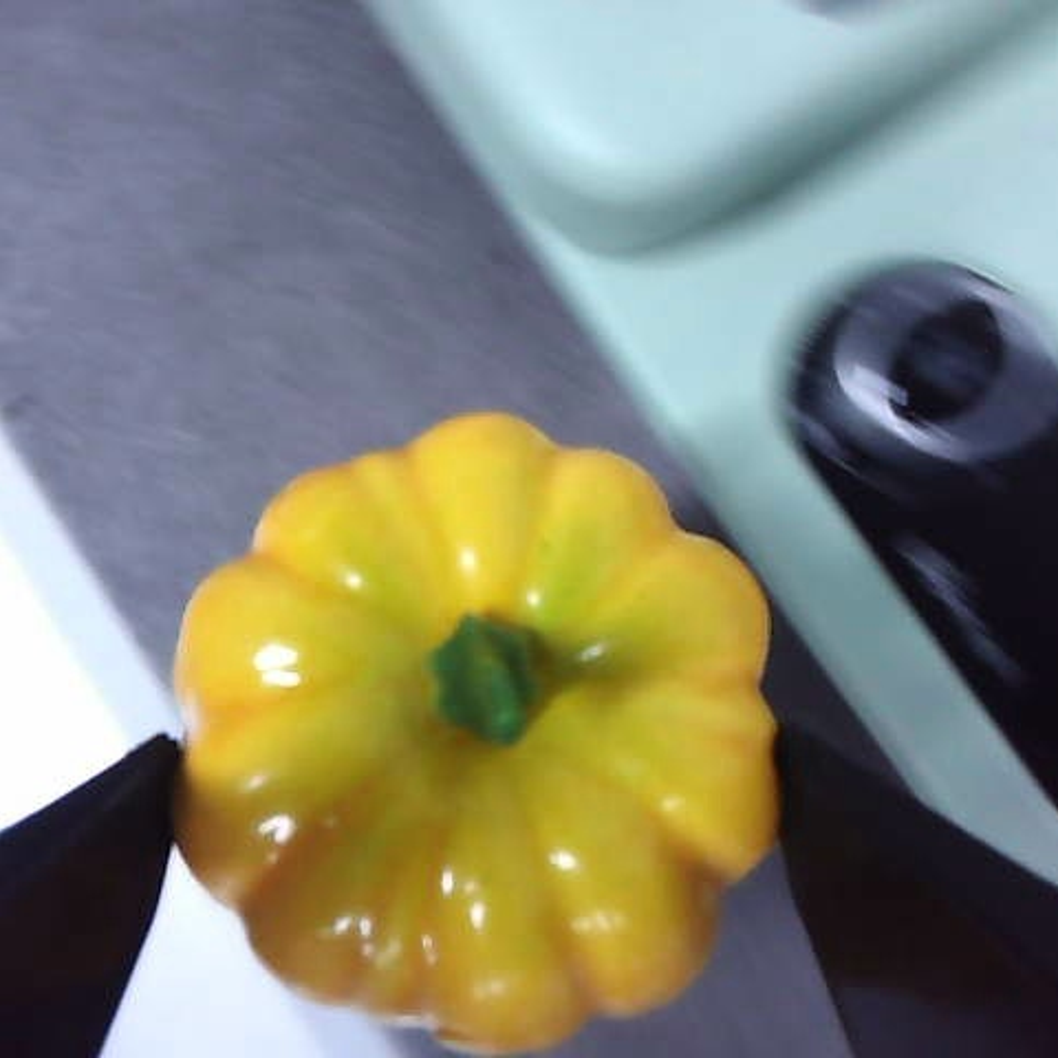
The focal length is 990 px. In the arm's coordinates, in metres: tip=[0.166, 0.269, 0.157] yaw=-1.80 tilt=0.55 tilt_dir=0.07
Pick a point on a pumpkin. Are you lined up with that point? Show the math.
Pumpkin: pixel (479, 717)
Spot straight below the gripper: (481, 764)
Error right in the image: about 0.004 m
Error up in the image: about 0.006 m
Image right, in the arm's axes = (cos(yaw), sin(yaw)) = (cos(-1.80), sin(-1.80)) = (-0.227, -0.974)
Image up, in the arm's axes = (-sin(yaw), cos(yaw)) = (0.974, -0.227)
Move = error right * image right + error up * image up = 0.004 * (-0.227, -0.974) + 0.006 * (0.974, -0.227) = (0.005, -0.005) m
Goal = tip + move = (0.166, 0.269) + (0.005, -0.005) = (0.171, 0.264) m
Distance to move = sqrt(0.005^2 + (-0.005)^2) = 0.007 m
Lined up (within 0.02 m)? 0.007 < 0.02, so yes
